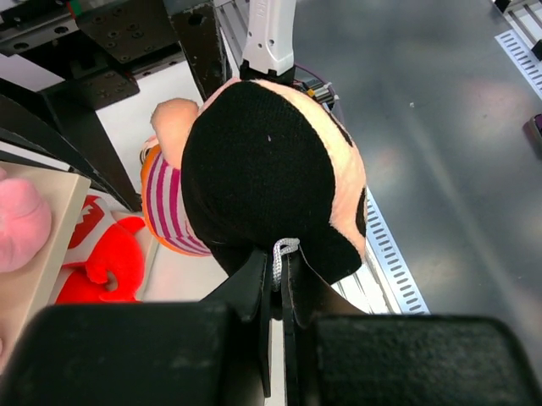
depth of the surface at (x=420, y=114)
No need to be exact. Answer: around 60 cm
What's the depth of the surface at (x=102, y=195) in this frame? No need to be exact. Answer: around 63 cm
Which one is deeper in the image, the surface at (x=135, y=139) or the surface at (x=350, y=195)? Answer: the surface at (x=135, y=139)
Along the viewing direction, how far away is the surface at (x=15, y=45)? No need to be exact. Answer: around 15 cm
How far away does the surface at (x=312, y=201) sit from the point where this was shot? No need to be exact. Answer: around 13 cm
